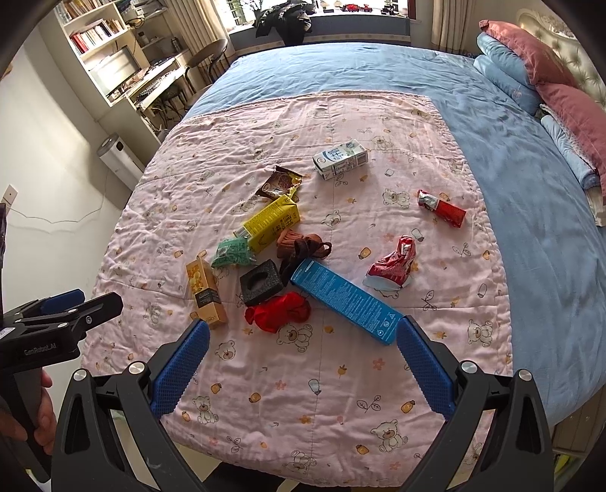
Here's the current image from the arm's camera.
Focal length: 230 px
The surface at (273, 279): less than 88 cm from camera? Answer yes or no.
Yes.
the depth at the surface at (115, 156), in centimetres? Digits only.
106.6
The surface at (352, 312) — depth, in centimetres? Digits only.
30.8
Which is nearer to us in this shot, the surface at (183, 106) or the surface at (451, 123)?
surface at (451, 123)
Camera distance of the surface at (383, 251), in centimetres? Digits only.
38.3
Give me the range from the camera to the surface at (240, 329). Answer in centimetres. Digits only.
37.3
